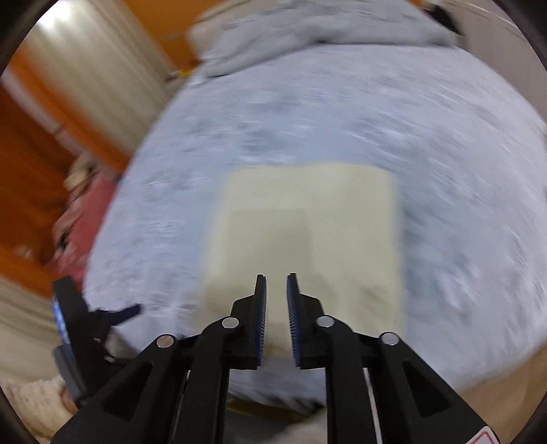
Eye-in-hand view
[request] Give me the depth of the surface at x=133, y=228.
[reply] 50.4 centimetres
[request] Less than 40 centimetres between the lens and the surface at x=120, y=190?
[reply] no
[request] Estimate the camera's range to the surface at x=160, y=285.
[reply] 37.6 centimetres
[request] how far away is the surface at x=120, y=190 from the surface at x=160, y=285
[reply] 55.1 centimetres
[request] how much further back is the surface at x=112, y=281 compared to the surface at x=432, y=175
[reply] 17.4 centimetres
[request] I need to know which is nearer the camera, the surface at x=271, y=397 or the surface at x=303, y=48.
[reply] the surface at x=271, y=397
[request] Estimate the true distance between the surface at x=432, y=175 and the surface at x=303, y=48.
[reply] 93.1 centimetres
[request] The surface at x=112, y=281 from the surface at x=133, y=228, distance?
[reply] 16.7 centimetres
